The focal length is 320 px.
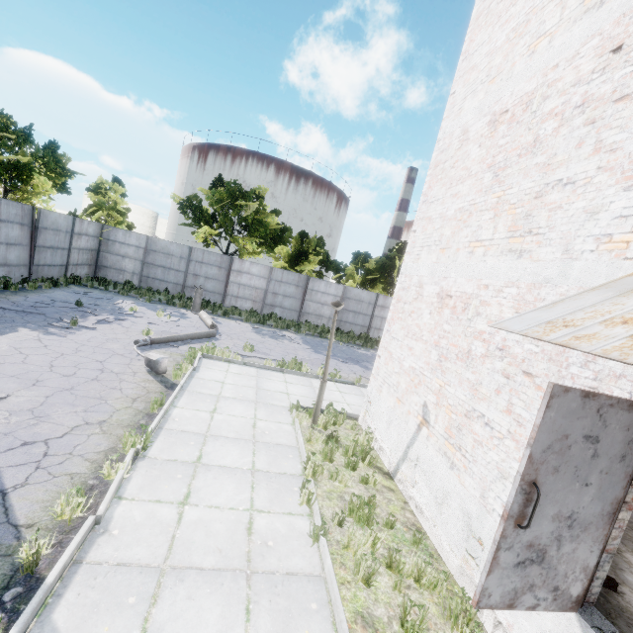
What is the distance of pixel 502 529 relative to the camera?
276cm

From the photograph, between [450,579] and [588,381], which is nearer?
[588,381]

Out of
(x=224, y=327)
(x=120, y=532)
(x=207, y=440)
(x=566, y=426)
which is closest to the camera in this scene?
(x=566, y=426)

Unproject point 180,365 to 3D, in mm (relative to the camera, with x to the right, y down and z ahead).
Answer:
(-3847, 1385, 8953)

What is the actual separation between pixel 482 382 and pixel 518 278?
1663mm

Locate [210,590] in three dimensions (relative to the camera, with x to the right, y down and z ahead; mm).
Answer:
(-1213, 3132, 3611)

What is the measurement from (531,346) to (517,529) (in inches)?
92.1

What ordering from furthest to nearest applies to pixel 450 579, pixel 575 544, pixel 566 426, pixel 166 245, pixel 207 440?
pixel 166 245 → pixel 207 440 → pixel 450 579 → pixel 575 544 → pixel 566 426

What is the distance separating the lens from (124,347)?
10383 millimetres

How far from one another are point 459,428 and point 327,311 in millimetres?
19894

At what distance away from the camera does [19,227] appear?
1452 centimetres

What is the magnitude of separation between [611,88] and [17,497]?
363 inches

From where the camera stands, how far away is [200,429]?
678cm

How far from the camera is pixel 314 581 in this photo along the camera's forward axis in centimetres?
404

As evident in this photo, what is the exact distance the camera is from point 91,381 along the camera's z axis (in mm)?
7668

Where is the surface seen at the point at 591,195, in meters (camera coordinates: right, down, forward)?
(3.38, -1.49, 3.88)

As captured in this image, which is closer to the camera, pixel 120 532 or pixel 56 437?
pixel 120 532

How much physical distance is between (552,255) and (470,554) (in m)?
4.28

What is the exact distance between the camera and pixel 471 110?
22.9ft

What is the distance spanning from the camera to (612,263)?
348 centimetres

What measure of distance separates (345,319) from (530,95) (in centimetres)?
2051

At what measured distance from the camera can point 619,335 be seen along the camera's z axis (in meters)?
2.01

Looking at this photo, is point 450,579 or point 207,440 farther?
point 207,440
